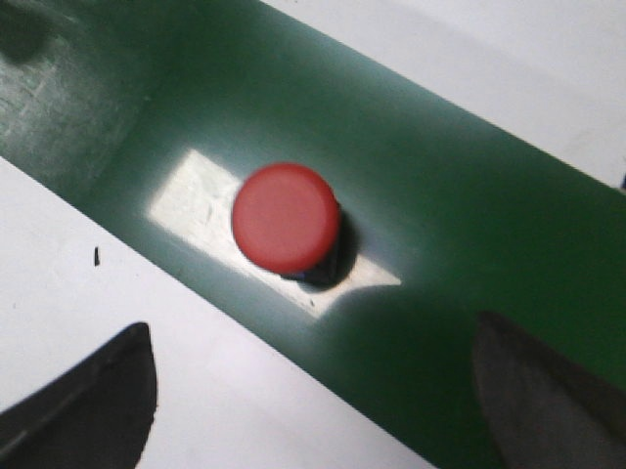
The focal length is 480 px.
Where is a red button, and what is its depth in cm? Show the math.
Location: (286, 209)
Edge pixels: (261, 267), (310, 169)
Size in the image = sqrt((310 - 261)**2 + (267 - 169)**2) = 110 px
Real size ~ 3.7 cm
Depth = focal length * real size / size in the image = 480 * 3.7 / 110 = 16.1 cm
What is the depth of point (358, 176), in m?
0.225
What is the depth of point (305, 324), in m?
0.221
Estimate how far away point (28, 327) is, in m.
0.315
